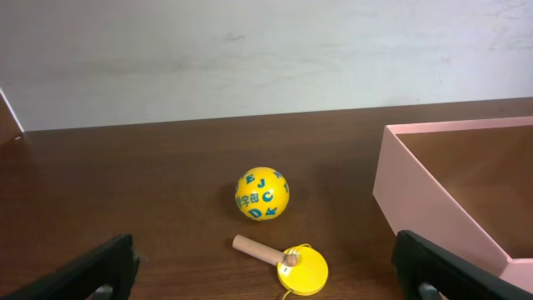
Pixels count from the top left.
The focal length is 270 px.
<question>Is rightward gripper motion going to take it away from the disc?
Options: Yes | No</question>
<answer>No</answer>
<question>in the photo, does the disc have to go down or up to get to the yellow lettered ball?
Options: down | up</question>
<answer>up</answer>
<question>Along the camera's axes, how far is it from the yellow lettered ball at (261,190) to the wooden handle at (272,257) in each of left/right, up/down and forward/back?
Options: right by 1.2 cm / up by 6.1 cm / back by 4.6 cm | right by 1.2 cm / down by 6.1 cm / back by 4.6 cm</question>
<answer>right by 1.2 cm / down by 6.1 cm / back by 4.6 cm</answer>
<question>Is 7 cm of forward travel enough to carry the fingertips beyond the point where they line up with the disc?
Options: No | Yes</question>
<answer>No</answer>
